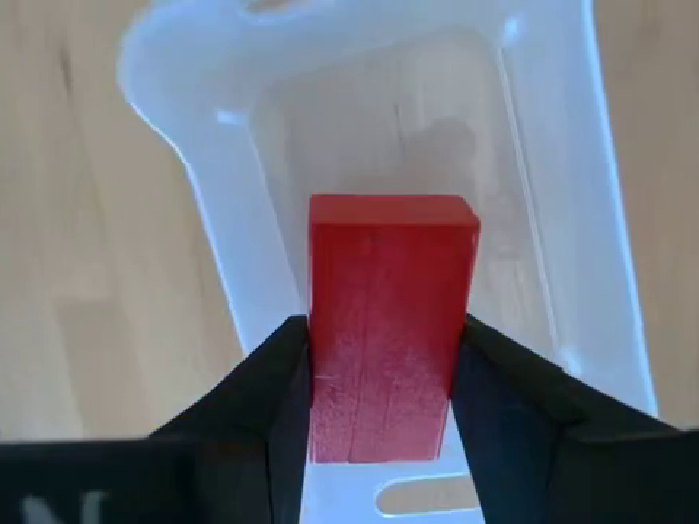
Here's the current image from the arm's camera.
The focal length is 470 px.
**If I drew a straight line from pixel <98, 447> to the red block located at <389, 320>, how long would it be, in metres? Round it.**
I'd say 0.06 metres.

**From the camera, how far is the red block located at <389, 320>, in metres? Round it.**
About 0.09 metres from the camera.

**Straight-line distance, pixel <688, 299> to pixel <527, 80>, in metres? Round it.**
About 0.12 metres apart.

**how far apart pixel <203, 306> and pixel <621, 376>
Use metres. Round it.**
About 0.21 metres.

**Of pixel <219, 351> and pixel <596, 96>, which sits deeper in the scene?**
The farther one is pixel <219, 351>.

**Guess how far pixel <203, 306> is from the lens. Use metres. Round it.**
Around 0.25 metres.

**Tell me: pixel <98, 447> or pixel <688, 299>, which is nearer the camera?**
Pixel <98, 447> is closer.

